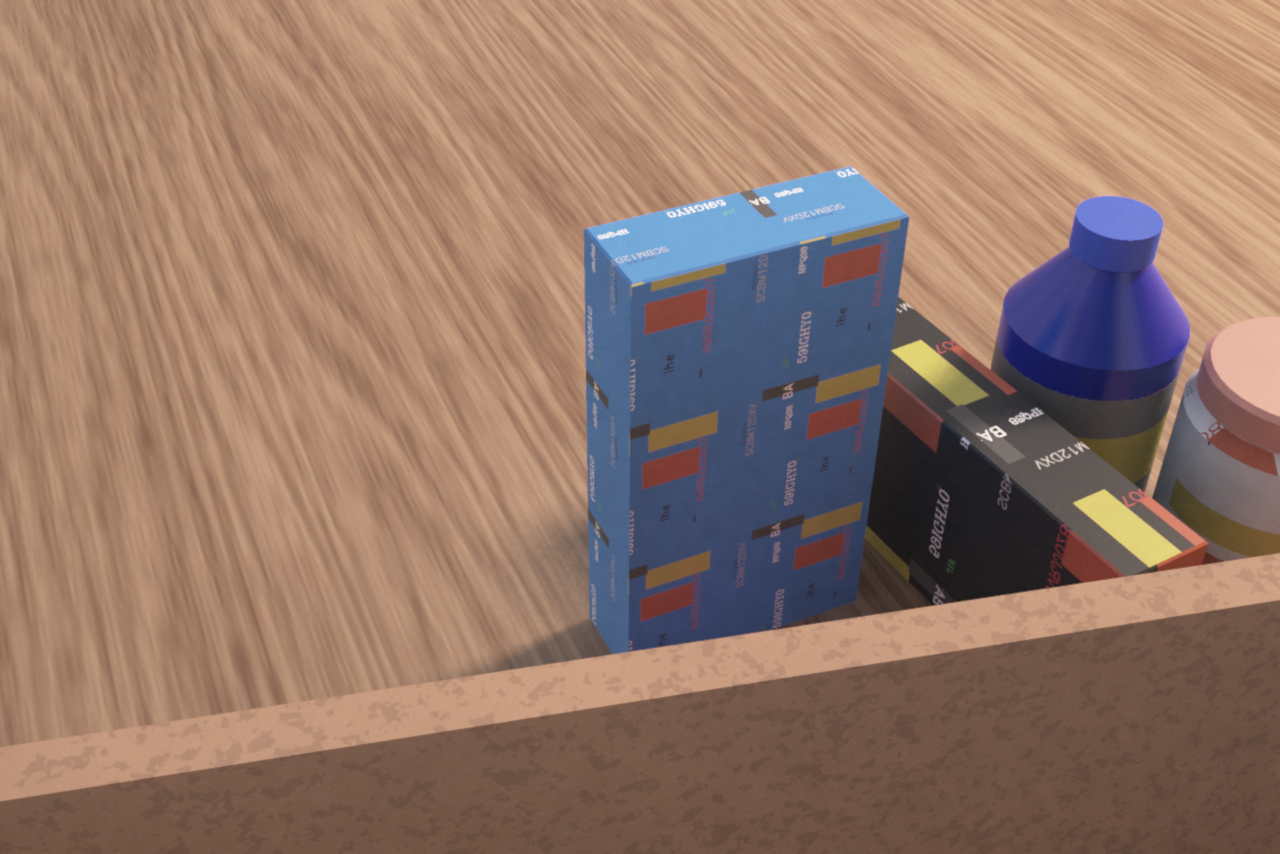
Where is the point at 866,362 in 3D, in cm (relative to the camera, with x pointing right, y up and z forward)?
(7.5, 2.1, 50.1)

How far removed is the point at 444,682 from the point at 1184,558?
0.27 m

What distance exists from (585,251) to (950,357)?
16.4 cm

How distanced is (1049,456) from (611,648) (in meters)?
0.17

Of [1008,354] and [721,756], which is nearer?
[721,756]

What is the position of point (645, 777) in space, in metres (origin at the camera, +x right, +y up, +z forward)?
(0.001, -0.077, 0.333)

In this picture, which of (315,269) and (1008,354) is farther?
(315,269)

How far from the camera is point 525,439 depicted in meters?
0.65

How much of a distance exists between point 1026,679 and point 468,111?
62.4 cm

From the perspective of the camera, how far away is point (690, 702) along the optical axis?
1.051 ft

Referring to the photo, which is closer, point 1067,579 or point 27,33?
point 1067,579

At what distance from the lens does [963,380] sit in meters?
0.55

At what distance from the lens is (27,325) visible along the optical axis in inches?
28.07

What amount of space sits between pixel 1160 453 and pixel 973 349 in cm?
10.0

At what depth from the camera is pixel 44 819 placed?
30.1 cm

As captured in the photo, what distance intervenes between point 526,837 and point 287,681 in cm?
23.0

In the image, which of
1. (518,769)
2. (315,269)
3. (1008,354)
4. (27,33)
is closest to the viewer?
(518,769)

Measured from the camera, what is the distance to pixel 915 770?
35.2 centimetres

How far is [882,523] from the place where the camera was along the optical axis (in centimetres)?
58.9

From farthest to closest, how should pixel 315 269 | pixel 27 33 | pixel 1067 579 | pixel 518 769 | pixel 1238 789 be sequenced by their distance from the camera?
pixel 27 33, pixel 315 269, pixel 1067 579, pixel 1238 789, pixel 518 769

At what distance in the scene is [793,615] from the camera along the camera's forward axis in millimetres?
565

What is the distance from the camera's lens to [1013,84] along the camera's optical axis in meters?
0.92

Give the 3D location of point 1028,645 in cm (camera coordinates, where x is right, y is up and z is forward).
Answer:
(8.5, -4.8, 33.3)
